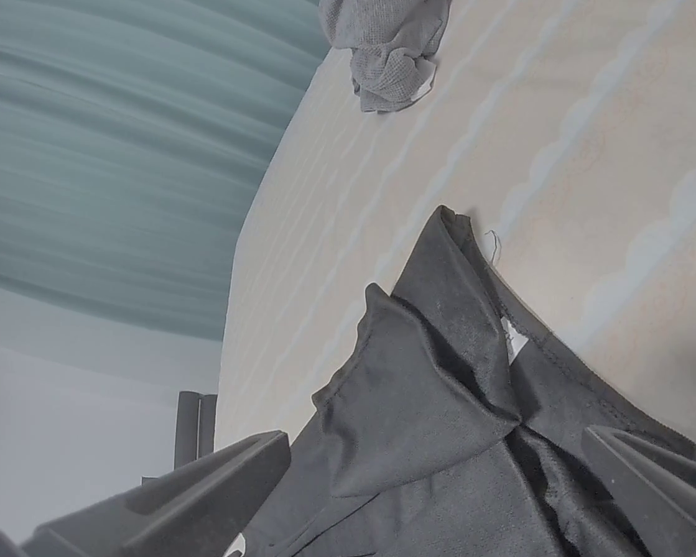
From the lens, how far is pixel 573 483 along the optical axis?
9.0 centimetres

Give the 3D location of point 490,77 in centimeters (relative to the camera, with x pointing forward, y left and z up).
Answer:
(20.1, -10.0, 15.3)

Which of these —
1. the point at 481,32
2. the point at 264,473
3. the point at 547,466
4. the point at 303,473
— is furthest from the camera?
the point at 303,473

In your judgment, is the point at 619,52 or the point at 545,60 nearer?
the point at 619,52

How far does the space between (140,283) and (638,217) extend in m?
2.520

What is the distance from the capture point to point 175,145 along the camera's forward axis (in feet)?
4.931

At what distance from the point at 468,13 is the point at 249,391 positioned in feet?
2.242

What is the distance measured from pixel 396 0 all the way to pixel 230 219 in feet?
5.668

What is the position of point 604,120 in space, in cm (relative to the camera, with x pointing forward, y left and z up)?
(11.5, -12.1, 7.9)

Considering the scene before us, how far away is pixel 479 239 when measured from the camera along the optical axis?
0.587 ft

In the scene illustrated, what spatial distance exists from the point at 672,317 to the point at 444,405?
0.373 ft

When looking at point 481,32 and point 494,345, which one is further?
point 481,32

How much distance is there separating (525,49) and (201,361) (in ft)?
9.034

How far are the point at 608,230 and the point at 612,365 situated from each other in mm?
59

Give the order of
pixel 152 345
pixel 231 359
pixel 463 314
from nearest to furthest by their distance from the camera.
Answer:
pixel 463 314 → pixel 231 359 → pixel 152 345

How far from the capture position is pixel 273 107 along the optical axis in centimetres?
143.0

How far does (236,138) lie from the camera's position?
151.8cm

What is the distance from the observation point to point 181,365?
93.49 inches

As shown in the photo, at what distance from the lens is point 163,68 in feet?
4.036

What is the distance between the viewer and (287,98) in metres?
1.405

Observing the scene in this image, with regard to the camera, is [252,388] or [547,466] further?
[252,388]

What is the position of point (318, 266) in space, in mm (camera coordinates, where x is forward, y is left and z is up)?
(417, 38, 15)

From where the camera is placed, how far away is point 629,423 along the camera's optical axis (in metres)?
0.083
